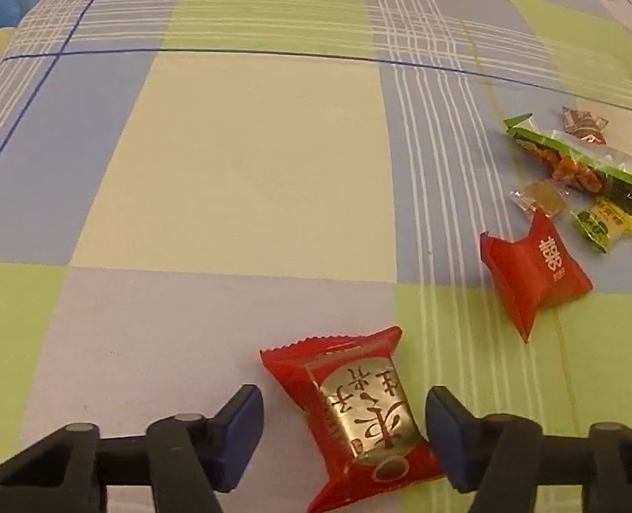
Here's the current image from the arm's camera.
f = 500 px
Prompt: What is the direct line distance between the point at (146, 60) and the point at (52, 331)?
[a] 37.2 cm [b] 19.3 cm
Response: b

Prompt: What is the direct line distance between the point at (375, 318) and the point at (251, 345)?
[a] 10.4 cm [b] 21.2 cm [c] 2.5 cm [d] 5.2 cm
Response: d

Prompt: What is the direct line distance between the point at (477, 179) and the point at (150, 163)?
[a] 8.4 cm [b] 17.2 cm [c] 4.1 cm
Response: b

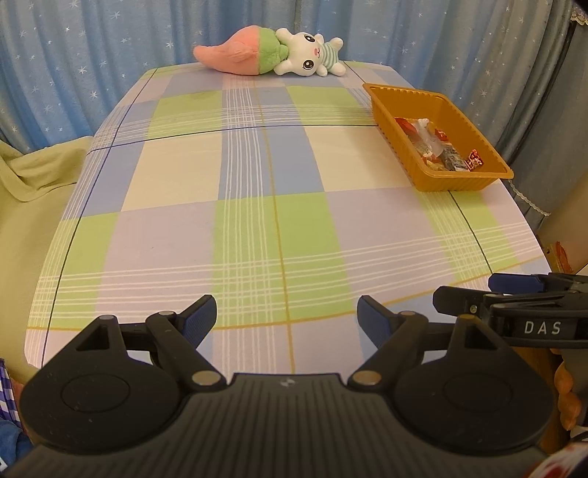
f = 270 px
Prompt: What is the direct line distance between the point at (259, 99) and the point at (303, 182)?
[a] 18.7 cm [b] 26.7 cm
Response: b

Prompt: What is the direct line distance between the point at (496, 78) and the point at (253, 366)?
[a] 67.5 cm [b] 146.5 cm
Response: b

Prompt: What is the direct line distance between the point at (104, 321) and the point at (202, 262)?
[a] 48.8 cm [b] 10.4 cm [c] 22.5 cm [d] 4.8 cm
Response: c

